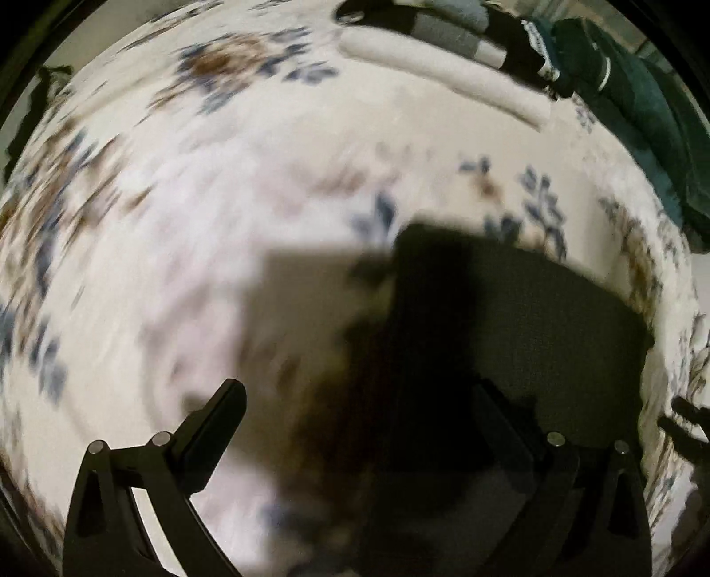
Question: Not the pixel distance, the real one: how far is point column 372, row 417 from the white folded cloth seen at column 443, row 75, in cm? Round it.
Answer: 31 cm

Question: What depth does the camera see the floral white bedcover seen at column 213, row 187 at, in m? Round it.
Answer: 0.15 m

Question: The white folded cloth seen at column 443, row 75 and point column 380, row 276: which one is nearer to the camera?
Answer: Point column 380, row 276

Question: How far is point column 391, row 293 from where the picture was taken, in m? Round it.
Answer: 0.15 m

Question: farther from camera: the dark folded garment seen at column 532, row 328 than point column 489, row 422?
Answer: Yep

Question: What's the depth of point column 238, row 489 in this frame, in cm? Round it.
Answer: 11 cm

